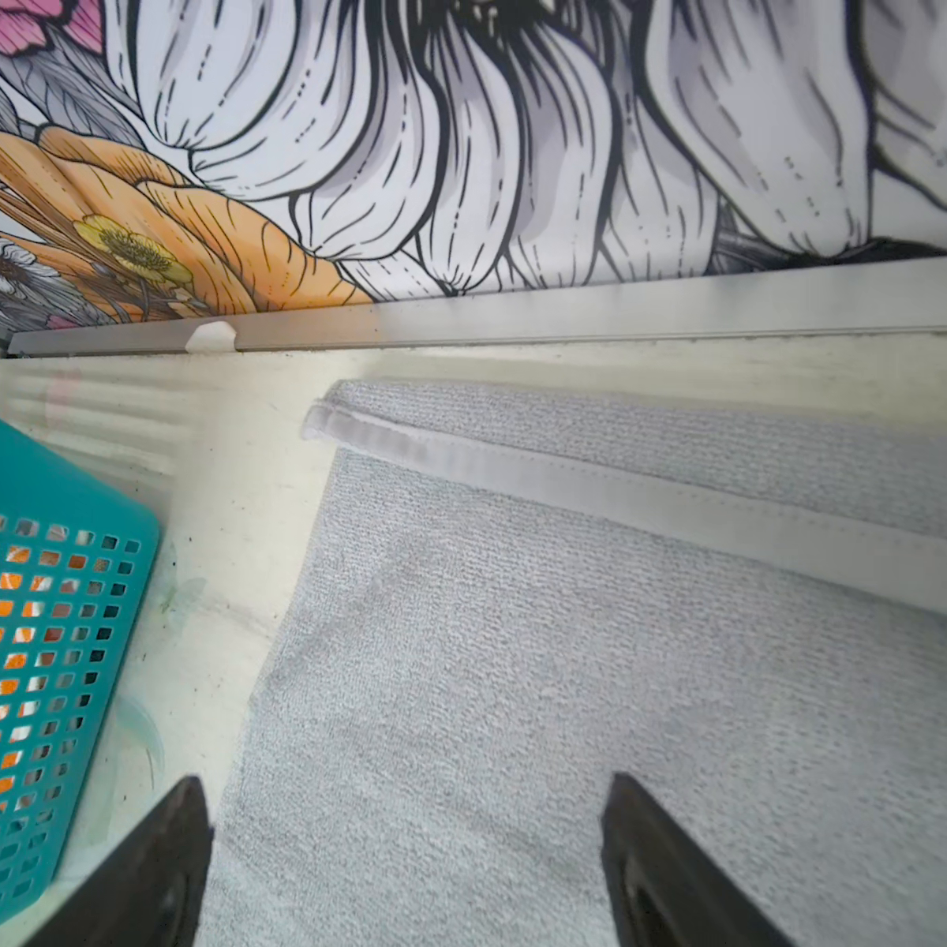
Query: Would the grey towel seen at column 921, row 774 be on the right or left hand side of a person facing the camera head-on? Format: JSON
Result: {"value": "left"}
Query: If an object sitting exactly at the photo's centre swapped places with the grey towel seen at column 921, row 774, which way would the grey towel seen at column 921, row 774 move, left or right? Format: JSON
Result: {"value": "left"}
